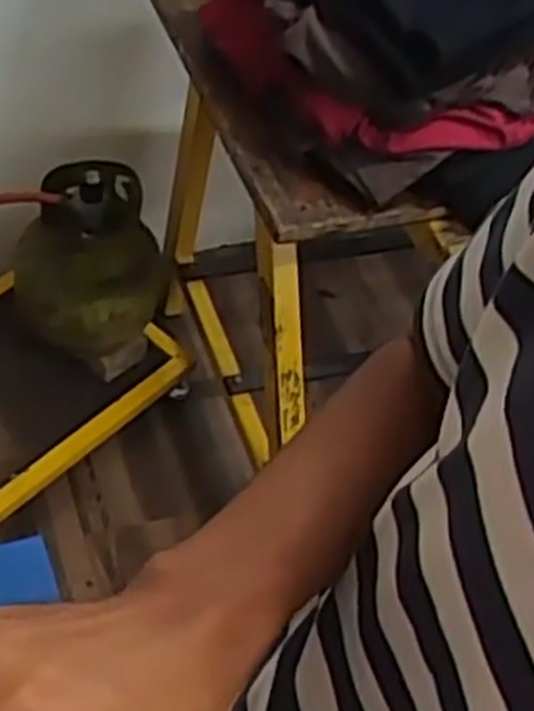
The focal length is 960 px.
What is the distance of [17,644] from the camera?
26.2 centimetres

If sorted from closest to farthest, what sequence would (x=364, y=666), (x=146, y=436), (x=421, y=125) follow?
(x=364, y=666), (x=421, y=125), (x=146, y=436)

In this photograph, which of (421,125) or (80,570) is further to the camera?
(80,570)

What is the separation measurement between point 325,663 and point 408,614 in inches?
2.77

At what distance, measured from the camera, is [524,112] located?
1.071 m

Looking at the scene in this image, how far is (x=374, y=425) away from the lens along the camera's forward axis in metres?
0.439

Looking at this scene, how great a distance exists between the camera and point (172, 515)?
180.7 cm

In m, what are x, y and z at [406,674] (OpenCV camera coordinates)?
(0.050, 0.114, 0.342)

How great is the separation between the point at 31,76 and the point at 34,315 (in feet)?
1.366

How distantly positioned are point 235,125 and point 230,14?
0.113 m

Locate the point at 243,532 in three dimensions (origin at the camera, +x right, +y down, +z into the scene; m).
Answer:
(-0.009, 0.066, 0.357)

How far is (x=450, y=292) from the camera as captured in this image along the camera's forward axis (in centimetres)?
42.6

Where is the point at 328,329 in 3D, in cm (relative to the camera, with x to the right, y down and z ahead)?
(12.5, -5.1, 209.0)

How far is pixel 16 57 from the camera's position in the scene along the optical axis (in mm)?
1623

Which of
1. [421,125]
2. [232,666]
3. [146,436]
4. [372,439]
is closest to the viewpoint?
[232,666]

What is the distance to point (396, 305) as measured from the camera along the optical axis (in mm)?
2196

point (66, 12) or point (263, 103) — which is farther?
point (66, 12)

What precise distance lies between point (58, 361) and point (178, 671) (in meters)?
1.497

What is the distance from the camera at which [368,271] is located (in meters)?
2.101

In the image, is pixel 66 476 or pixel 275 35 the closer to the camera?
pixel 275 35

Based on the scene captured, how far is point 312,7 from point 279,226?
0.212m

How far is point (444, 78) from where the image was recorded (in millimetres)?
992

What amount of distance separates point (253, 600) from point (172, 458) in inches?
59.28
